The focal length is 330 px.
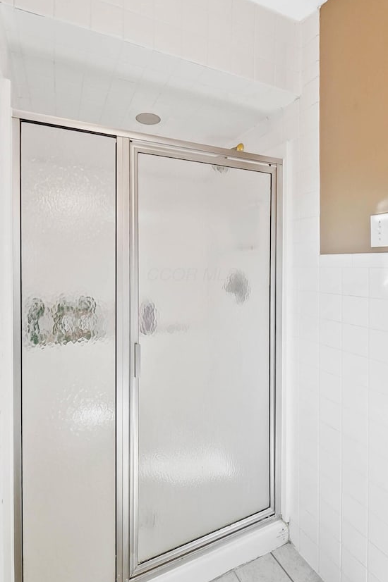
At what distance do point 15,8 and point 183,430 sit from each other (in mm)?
1634

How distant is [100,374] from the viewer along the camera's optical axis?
1242 mm

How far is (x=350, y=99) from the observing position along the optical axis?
1232mm

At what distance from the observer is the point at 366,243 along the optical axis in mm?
1206

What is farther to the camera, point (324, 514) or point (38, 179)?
point (324, 514)

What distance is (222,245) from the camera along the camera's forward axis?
147cm

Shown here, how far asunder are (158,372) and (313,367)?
69cm

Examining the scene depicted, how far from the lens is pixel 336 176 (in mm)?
1321

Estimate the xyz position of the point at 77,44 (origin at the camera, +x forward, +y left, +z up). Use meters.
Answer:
(1.14, 0.42, 0.90)

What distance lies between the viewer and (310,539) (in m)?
1.51

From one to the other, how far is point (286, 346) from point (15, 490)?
125 cm

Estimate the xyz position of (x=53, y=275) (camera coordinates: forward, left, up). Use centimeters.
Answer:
(114, 49, 6)

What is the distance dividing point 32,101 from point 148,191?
2.74 ft

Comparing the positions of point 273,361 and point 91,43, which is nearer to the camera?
point 91,43

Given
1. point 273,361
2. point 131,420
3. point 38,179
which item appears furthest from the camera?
point 273,361

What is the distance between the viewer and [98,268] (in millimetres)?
1210

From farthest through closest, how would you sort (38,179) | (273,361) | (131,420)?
(273,361) > (131,420) > (38,179)

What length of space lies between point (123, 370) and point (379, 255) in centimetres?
103

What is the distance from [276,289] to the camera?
63.7 inches

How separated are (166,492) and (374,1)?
2.06 metres

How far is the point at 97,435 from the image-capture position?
4.12 ft

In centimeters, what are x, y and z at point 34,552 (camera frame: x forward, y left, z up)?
(118, 55, -91)
